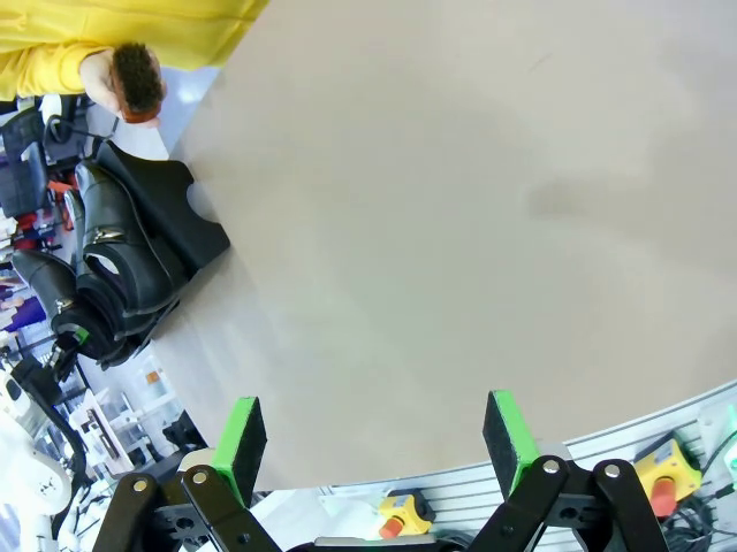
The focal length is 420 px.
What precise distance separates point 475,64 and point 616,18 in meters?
0.133

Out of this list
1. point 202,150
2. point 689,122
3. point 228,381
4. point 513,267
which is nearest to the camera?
point 689,122

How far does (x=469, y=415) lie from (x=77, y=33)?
27.60 inches

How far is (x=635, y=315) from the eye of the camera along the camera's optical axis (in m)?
0.310

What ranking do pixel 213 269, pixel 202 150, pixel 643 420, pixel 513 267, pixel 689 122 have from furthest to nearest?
1. pixel 213 269
2. pixel 202 150
3. pixel 643 420
4. pixel 513 267
5. pixel 689 122

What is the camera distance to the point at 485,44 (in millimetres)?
310

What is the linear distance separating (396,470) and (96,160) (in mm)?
625

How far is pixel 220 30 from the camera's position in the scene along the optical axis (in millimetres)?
540

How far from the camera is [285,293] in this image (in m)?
0.544

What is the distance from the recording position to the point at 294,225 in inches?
19.57

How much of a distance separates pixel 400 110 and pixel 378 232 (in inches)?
5.03

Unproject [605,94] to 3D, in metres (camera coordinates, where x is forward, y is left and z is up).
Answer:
(0.270, -0.187, 0.150)

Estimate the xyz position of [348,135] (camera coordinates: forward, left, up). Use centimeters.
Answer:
(41.6, 2.2, 15.5)

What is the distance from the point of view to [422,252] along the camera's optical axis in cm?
41.3

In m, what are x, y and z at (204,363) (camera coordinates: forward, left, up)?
(0.736, 0.309, -0.150)

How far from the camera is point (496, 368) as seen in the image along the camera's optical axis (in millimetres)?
405

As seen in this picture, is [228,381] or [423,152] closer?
[423,152]

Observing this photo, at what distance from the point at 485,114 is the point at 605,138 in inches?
4.15

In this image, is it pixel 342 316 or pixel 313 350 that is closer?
pixel 342 316

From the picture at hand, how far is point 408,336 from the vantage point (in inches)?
17.86

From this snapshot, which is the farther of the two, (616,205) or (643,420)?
(643,420)

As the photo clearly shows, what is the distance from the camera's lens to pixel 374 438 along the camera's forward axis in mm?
537

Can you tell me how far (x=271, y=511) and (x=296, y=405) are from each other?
1460 mm
